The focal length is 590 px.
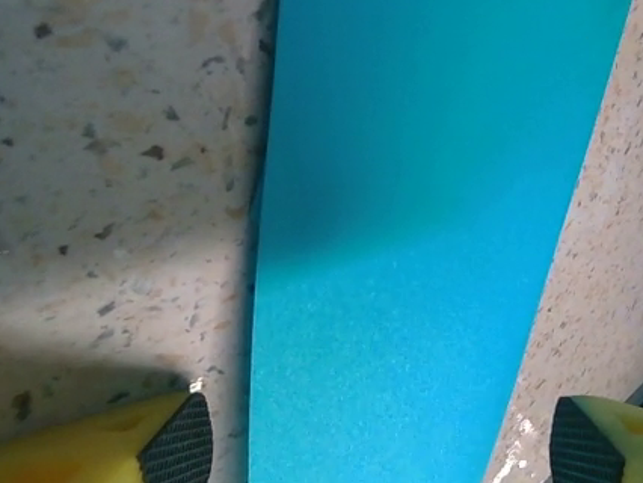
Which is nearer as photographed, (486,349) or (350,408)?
(350,408)

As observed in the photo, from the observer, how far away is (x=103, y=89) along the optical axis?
0.210ft

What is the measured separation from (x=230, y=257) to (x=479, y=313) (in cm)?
8.5

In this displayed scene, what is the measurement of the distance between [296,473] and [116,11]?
10.0cm

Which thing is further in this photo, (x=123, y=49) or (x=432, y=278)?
(x=432, y=278)

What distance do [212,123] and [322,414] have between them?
72mm

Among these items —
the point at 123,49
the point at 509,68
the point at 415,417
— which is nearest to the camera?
the point at 123,49

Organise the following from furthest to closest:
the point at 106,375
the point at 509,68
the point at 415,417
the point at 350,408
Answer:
the point at 415,417 → the point at 350,408 → the point at 509,68 → the point at 106,375

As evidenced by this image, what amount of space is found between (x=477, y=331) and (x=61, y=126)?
0.400ft

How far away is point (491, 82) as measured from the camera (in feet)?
0.354

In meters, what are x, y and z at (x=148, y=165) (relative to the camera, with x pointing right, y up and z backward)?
(-0.021, 0.009, -0.072)

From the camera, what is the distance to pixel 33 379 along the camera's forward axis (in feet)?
0.250

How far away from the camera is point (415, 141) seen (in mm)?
102

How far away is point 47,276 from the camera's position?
71mm

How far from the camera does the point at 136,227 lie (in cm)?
7.5

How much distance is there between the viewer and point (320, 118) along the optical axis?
0.085 m

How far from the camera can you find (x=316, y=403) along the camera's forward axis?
12.0cm

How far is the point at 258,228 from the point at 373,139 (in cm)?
2.4

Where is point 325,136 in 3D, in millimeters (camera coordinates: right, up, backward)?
(1, 16, -87)

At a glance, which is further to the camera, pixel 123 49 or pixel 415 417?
pixel 415 417

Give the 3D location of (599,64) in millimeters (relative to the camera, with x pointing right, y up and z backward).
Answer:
(66, 42, -132)

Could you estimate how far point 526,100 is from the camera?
0.118 metres

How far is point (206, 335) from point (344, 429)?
0.178 ft
